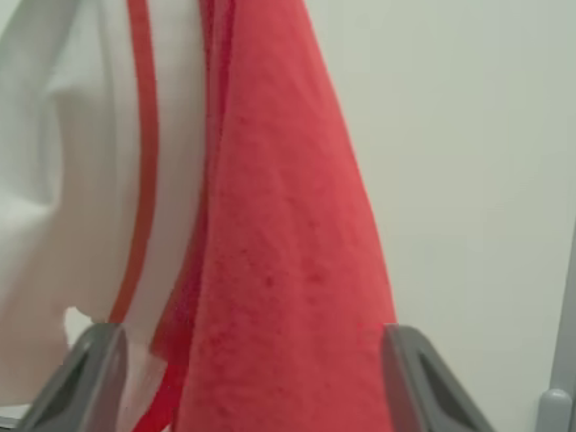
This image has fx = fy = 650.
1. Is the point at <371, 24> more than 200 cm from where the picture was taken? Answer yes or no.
No
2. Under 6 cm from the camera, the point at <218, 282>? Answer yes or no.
No
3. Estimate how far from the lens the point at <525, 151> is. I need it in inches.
32.0 in
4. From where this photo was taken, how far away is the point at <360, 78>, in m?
0.833 m
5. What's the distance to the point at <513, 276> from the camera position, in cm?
84.1 cm
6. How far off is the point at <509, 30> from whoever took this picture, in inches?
31.3 in
